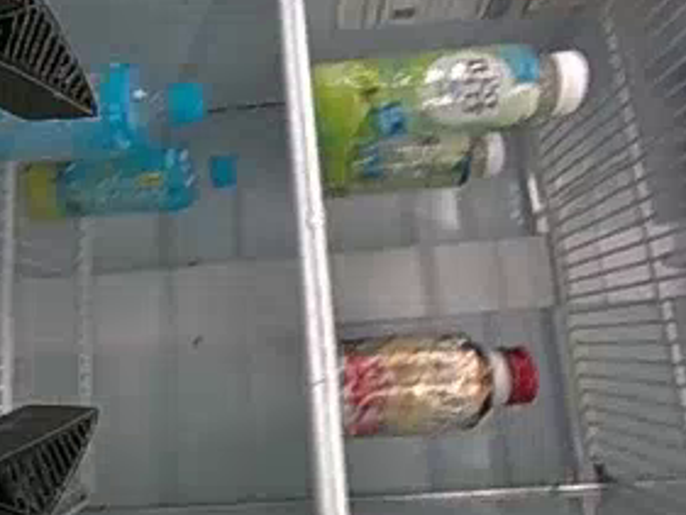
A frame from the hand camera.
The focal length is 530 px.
1. Where in the image do you see a red-capped bottle, and how far from the camera (in centimetres)? Answer "NOT_FOUND" if you can't see it.
(x=418, y=386), 33.4 cm
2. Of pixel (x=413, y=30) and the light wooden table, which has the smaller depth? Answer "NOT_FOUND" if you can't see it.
NOT_FOUND
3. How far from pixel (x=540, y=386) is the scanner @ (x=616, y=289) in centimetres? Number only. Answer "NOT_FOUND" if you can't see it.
NOT_FOUND
